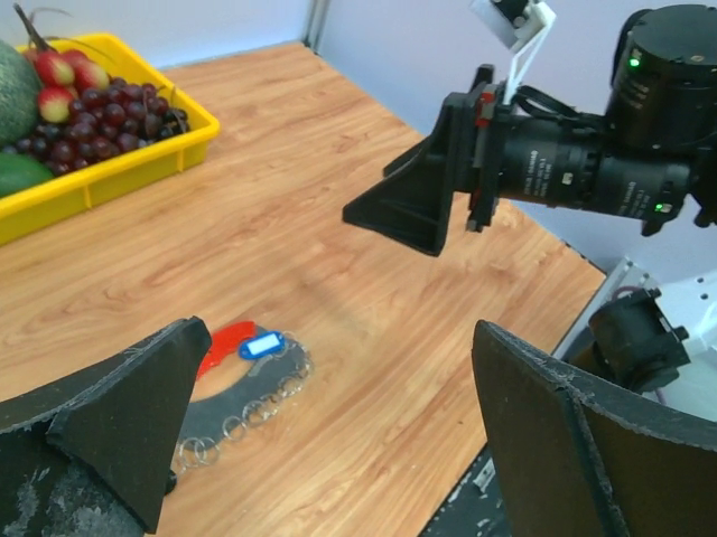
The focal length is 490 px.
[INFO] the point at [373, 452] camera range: 46.2 centimetres.
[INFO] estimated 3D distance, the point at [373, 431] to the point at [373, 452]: 2.1 centimetres.
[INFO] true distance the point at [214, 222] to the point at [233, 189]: 6.6 centimetres.
